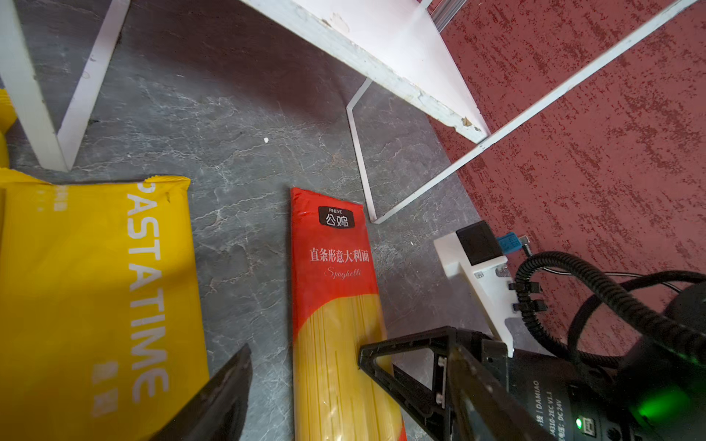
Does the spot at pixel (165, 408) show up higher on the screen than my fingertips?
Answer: No.
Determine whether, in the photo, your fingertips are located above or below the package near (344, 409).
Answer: In the photo, the fingertips are above the package near (344, 409).
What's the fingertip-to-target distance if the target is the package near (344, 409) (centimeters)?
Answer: Estimated at 12.2 cm.
